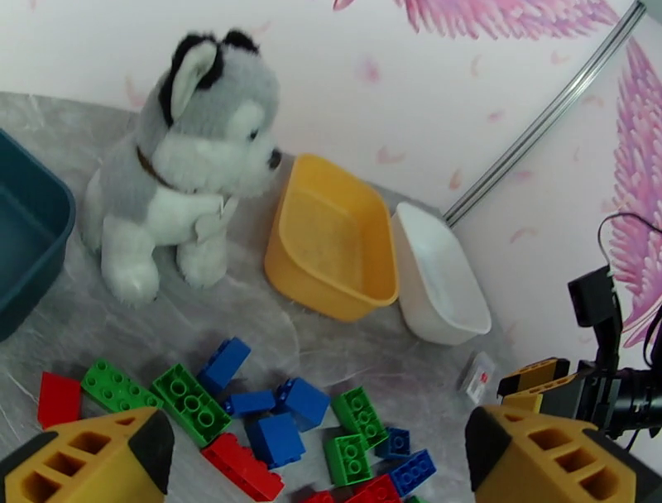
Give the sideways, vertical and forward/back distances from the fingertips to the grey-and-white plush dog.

Left: 7.5 cm; up: 5.3 cm; forward: 14.9 cm.

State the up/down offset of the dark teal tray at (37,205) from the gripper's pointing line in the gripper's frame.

Up: 2.0 cm.

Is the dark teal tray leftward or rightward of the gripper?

Left.

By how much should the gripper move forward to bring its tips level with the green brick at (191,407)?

10.6 cm.

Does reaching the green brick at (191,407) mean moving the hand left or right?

Left.

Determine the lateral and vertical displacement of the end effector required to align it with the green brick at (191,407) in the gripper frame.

Left: 10.5 cm; down: 13.2 cm.

